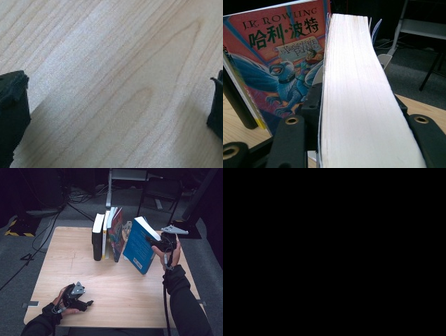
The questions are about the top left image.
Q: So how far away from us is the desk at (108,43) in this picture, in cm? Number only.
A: 11.8
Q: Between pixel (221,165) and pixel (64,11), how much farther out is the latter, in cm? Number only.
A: 3.3
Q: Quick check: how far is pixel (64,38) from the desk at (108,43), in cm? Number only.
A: 2.2
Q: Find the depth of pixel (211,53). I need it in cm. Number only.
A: 11.7
